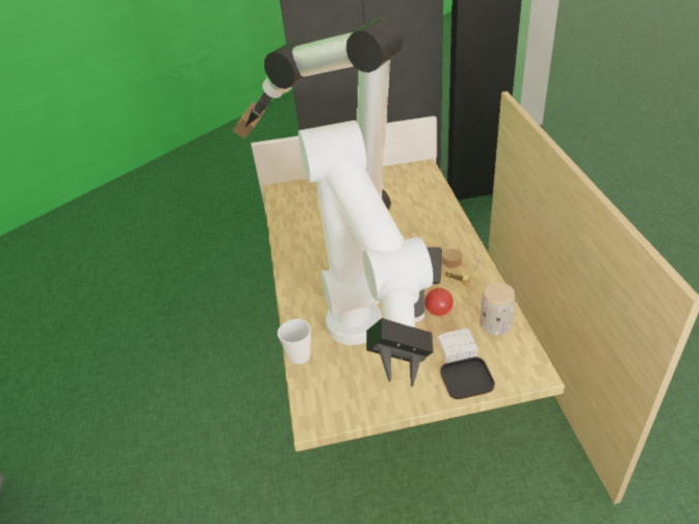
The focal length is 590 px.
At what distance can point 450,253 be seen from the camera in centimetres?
165.0

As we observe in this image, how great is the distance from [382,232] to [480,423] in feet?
3.453

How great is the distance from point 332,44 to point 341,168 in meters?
0.326

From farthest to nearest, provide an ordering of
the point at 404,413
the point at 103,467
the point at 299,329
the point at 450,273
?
the point at 103,467
the point at 450,273
the point at 299,329
the point at 404,413

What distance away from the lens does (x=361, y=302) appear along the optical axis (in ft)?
4.544

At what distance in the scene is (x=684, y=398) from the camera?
1955mm

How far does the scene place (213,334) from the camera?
238.9 centimetres

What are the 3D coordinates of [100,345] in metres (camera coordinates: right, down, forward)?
(-0.980, 0.330, 2.395)

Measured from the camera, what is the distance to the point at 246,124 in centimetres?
157.9

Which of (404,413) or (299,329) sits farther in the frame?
(299,329)

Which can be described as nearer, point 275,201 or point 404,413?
point 404,413

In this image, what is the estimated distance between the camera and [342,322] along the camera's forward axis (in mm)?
1451

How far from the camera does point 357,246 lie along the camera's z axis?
1.323m

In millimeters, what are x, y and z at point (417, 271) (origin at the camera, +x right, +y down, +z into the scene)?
(134, 20, 1163)

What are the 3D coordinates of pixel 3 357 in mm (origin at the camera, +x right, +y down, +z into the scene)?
(-1349, 372, 2393)

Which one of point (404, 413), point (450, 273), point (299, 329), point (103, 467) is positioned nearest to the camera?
point (404, 413)

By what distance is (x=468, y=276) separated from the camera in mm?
1564

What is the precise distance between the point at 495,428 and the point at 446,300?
0.701 m

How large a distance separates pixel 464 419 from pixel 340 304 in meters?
0.845

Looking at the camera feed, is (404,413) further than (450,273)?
No

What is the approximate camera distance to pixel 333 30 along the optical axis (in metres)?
2.538

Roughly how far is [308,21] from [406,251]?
1.690 m

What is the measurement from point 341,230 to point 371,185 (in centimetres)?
13.6
